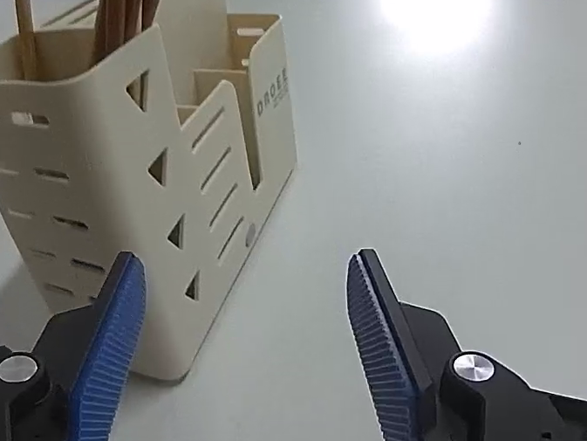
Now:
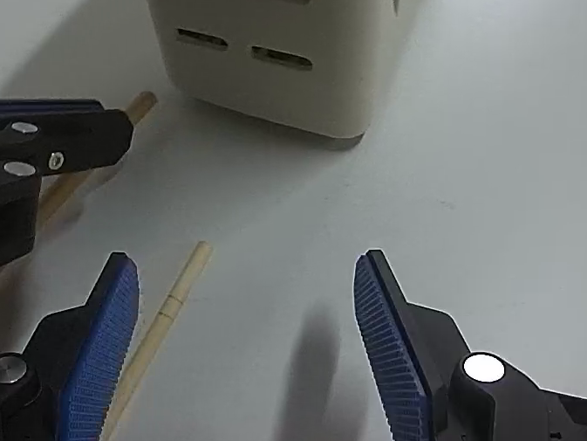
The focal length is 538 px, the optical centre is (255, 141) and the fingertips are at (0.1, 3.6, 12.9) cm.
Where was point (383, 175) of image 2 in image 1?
[210, 399]
